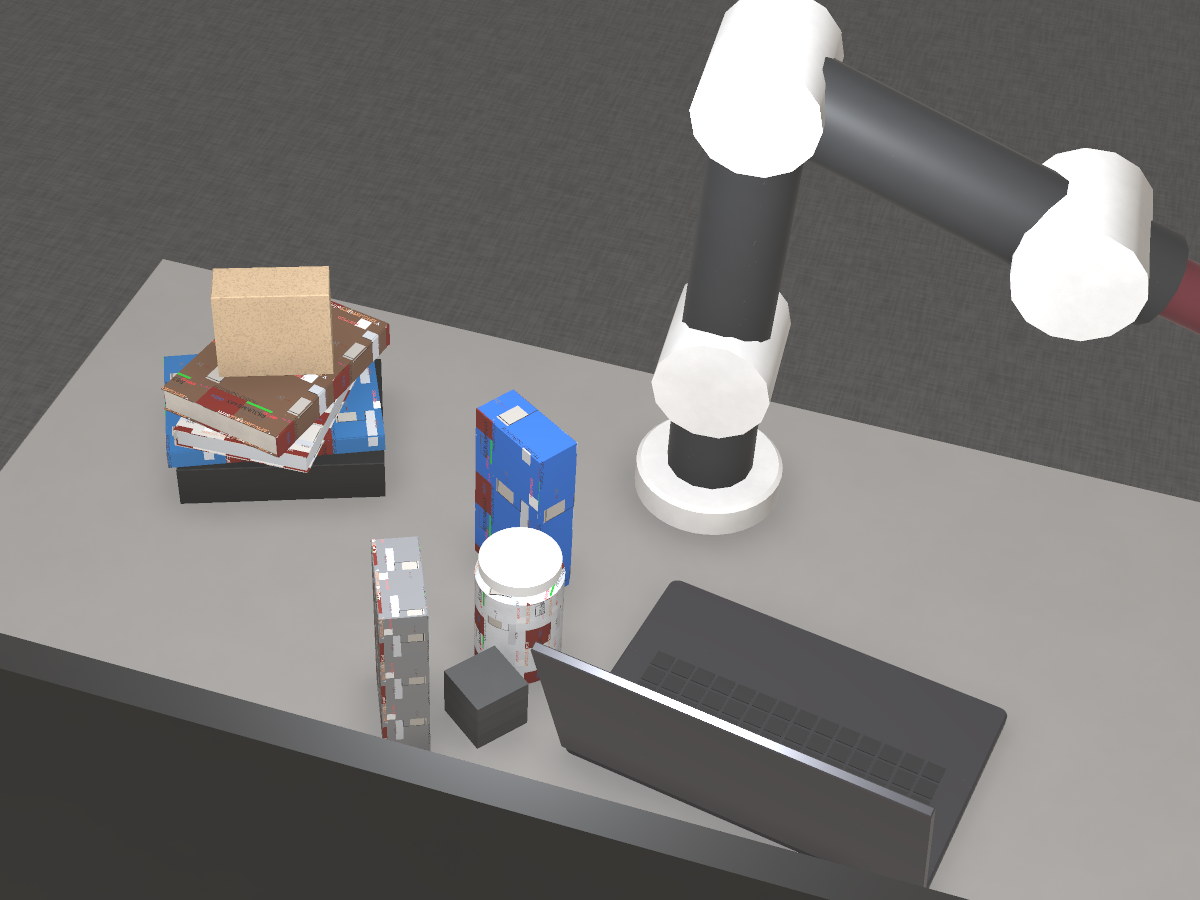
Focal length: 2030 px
Question: Tell me the distance from the camera to the box near (272, 321). Report lengths in metres.
Answer: 1.80 m

Question: What's the range from the camera to the cube near (485, 696), in metres?
Answer: 1.65 m

Question: At what distance from the camera does the laptop near (787, 707) appear, in metres?
Answer: 1.71 m

Question: How far from the laptop near (787, 707) is pixel (1015, 294), in metres?
Answer: 0.40 m

Question: Camera distance of pixel (452, 480), in metres?
Answer: 1.91 m

Question: Which has more distance from the camera: pixel (1015, 294) or pixel (1123, 332)?
Answer: pixel (1123, 332)

Question: Which is further into the scene, pixel (748, 714) or pixel (591, 112)?
Answer: pixel (591, 112)

